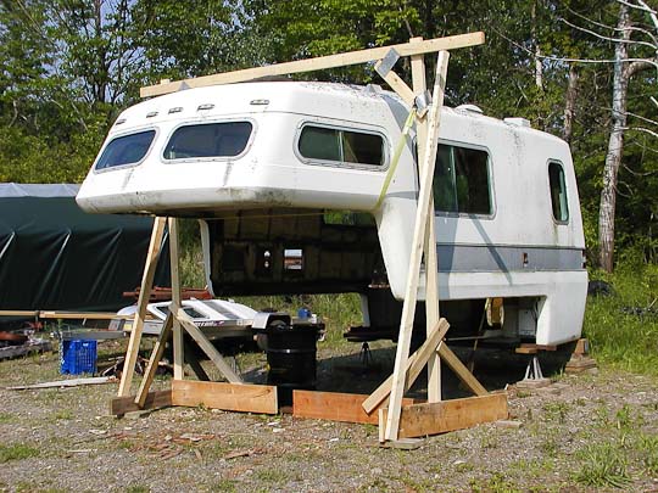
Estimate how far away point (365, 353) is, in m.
12.289
